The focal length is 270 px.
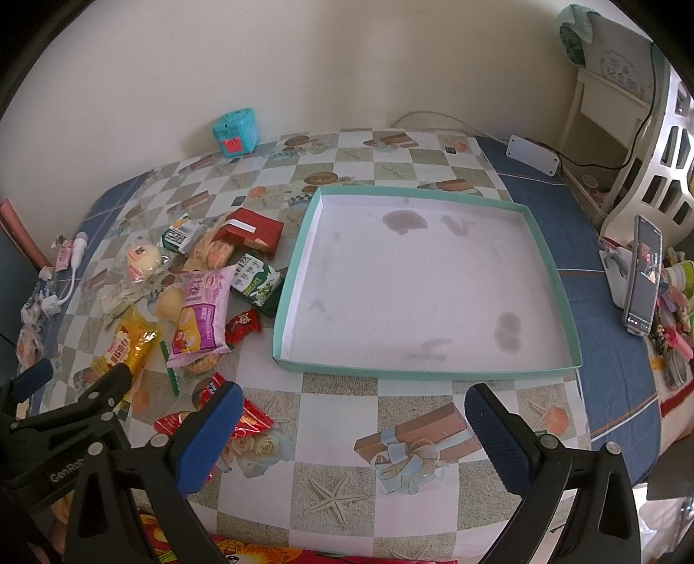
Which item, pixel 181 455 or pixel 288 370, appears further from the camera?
pixel 288 370

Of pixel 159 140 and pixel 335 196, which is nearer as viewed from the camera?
pixel 335 196

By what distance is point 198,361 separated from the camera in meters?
0.22

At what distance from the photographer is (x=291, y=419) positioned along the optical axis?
0.690 ft

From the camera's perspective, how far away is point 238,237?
0.896 feet

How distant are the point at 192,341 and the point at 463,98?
628 millimetres

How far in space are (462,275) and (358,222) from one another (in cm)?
14.2

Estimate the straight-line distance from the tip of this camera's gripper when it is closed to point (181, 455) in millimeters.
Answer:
89

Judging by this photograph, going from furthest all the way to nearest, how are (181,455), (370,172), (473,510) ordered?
(370,172) → (473,510) → (181,455)

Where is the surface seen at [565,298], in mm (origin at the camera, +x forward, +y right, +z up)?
(222, 232, 8)

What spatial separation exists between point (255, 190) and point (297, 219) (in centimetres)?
12.0

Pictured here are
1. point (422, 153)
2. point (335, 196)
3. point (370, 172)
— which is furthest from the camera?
point (422, 153)

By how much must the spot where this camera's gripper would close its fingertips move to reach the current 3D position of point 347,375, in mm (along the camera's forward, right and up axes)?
(95, -5, -23)

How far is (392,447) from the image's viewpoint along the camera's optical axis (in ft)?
0.63

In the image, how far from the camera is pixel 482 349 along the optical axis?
23.1 cm

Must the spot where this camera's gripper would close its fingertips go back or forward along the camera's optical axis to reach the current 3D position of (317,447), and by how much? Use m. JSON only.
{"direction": "forward", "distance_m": 0.066}

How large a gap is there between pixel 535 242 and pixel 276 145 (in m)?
0.50

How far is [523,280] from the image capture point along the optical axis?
0.27 meters

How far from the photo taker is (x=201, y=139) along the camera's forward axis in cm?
47.6

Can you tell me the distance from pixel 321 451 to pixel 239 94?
64.0cm

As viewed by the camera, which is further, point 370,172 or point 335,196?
point 370,172

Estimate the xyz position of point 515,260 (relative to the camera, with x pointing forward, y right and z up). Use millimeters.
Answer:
(283, 203, 57)

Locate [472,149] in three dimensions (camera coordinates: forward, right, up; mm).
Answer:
(429, 242, 315)

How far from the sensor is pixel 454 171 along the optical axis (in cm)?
38.6

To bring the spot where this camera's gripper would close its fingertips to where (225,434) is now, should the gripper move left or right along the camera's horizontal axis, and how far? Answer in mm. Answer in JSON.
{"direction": "left", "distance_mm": 48}

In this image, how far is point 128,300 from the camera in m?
0.28

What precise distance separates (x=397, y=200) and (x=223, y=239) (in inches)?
8.80
